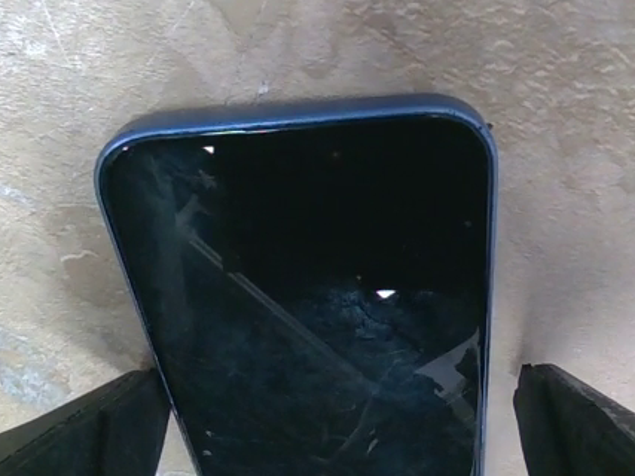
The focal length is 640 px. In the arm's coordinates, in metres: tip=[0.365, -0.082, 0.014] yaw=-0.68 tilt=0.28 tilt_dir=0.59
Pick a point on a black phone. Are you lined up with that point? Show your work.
Black phone: at (299, 213)
Spot straight below the gripper: (343, 378)
Error right in the image ≈ -0.007 m
Error up in the image ≈ 0.046 m
Image right, in the arm's axes = (cos(yaw), sin(yaw)) = (cos(-0.68), sin(-0.68)) = (0.778, -0.629)
Image up, in the arm's axes = (-sin(yaw), cos(yaw)) = (0.629, 0.778)
Move = error right * image right + error up * image up = -0.007 * (0.778, -0.629) + 0.046 * (0.629, 0.778) = (0.023, 0.040) m
Goal = tip + move = (0.365, -0.082) + (0.023, 0.040) = (0.388, -0.042) m
Distance to move = sqrt(0.023^2 + 0.040^2) = 0.046 m
Lined up (within 0.02 m)? 0.046 >= 0.02, so no
